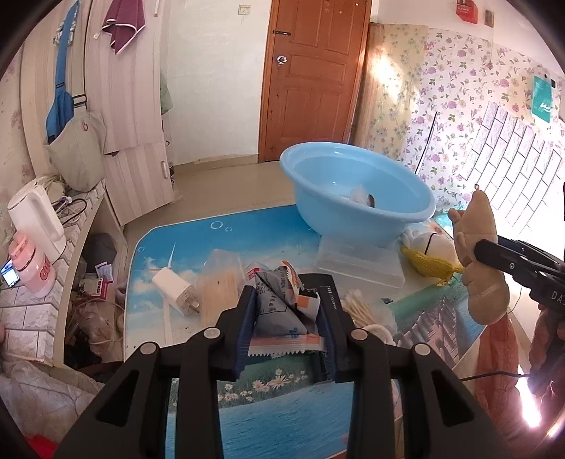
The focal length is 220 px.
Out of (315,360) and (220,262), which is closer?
(315,360)

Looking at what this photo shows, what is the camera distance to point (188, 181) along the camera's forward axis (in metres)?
1.471

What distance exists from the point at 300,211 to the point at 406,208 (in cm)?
18.8

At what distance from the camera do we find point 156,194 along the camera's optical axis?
0.978 m

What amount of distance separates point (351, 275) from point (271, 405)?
0.547 feet

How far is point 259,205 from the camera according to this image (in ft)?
4.387

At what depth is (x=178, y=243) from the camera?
0.296 meters

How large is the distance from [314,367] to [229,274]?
11.7 centimetres

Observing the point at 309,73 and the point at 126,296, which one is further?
the point at 309,73

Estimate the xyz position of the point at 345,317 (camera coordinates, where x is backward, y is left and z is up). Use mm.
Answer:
(-89, -27, -36)

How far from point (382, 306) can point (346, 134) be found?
202.6cm

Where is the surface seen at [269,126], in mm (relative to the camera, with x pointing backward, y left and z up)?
(-1581, 117, 880)

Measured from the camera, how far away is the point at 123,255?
2.853 feet

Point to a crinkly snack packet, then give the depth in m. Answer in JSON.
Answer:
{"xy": [279, 311], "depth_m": 0.104}

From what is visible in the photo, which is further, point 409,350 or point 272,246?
point 272,246

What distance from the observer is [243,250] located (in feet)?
0.973

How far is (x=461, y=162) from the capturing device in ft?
3.342

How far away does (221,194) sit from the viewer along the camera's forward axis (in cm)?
138.4
